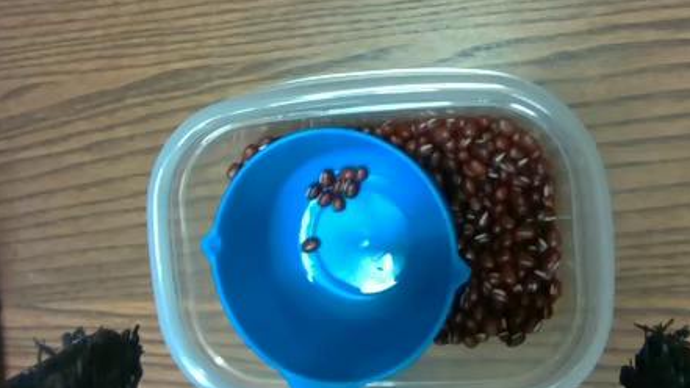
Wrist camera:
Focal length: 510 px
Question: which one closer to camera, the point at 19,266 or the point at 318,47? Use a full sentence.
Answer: Looking at the point at 19,266 and the point at 318,47, what sits nearer the lens is the point at 318,47.

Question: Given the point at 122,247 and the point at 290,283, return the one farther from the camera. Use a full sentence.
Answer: Measured from the camera, the farther of the point at 122,247 and the point at 290,283 is the point at 122,247.

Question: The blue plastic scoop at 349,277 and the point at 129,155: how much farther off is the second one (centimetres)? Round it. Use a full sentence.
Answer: The additional distance from the camera to the point at 129,155, beyond the blue plastic scoop at 349,277, is 5 cm.

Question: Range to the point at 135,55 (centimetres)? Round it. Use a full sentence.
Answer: In camera coordinates, the point at 135,55 has a depth of 26 cm.

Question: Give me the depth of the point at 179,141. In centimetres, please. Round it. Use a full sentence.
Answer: The camera sees the point at 179,141 at a depth of 18 cm.

